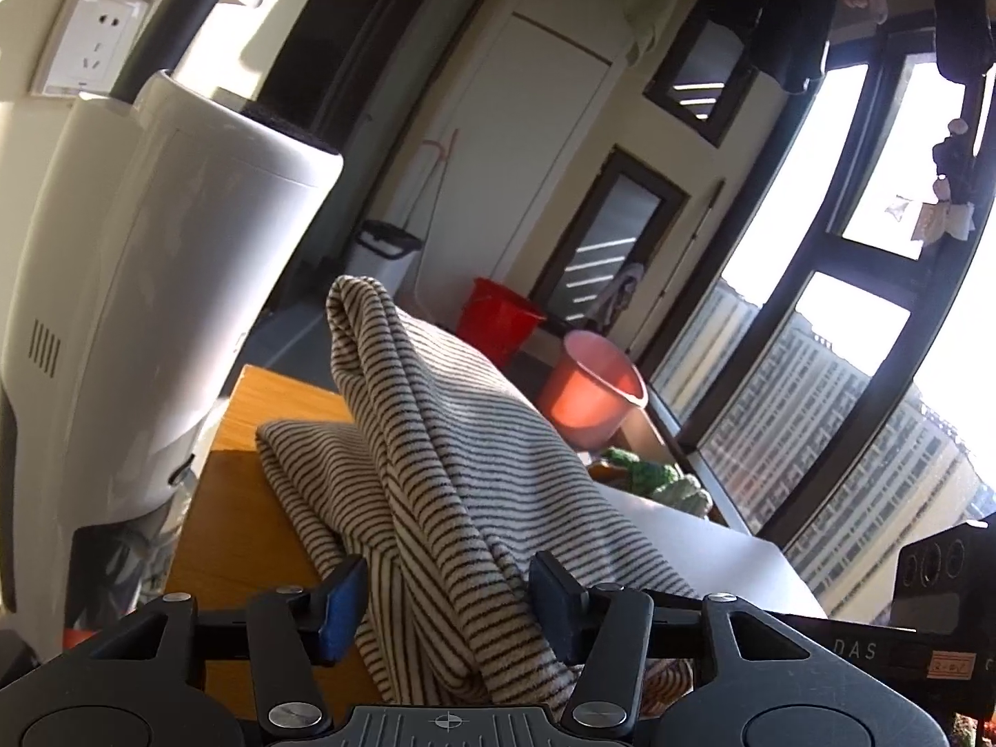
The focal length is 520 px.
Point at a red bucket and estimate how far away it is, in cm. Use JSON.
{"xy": [500, 324], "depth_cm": 196.6}
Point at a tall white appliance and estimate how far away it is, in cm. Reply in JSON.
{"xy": [134, 295], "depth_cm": 16.1}
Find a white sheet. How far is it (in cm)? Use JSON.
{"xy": [707, 544], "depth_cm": 40.5}
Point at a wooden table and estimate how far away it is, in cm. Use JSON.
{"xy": [237, 482], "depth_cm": 21.2}
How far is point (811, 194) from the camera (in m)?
1.515
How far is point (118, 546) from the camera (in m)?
0.261
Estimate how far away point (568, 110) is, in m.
1.810
